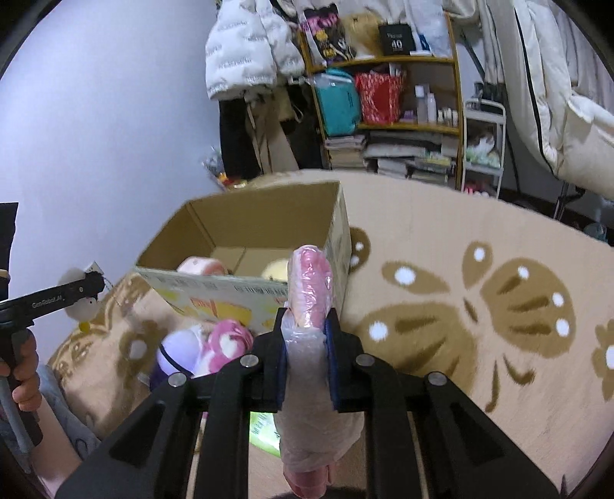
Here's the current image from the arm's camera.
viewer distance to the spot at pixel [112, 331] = 31.2 cm.
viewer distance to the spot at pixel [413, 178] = 104.9 cm.
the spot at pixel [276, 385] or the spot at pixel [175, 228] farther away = The spot at pixel [175, 228].
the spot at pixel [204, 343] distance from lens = 24.3 cm.
